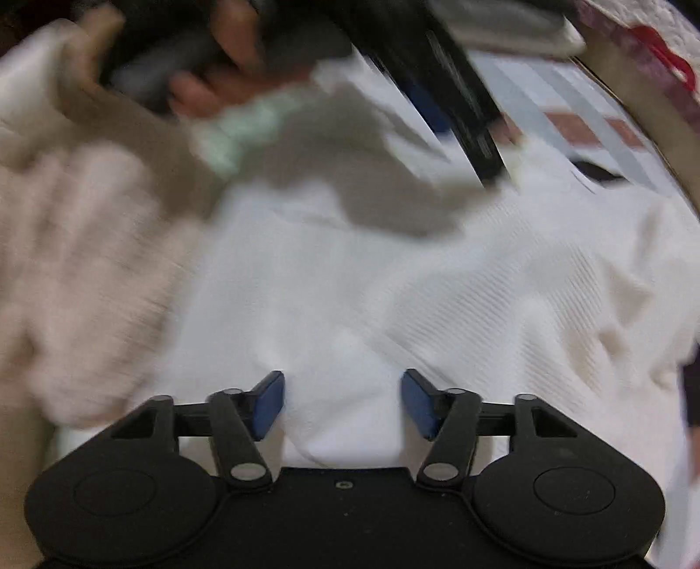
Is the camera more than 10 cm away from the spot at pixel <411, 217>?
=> yes
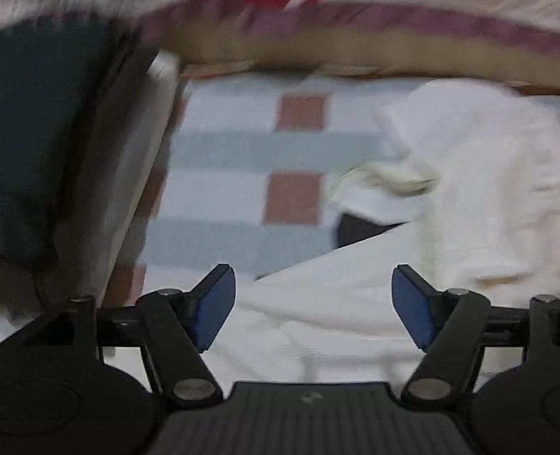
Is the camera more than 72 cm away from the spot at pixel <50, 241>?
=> no
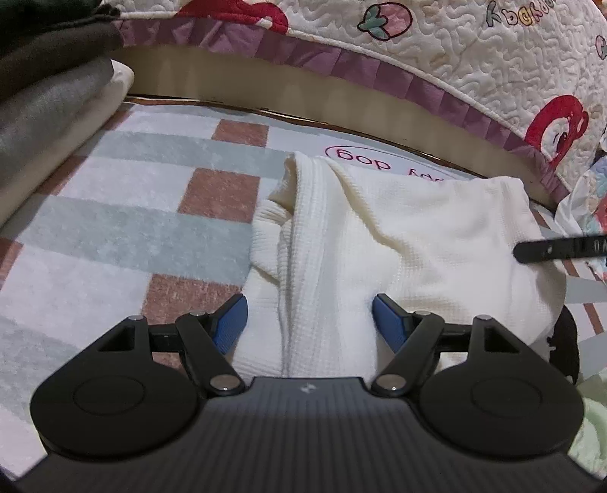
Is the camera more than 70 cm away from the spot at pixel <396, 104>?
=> no
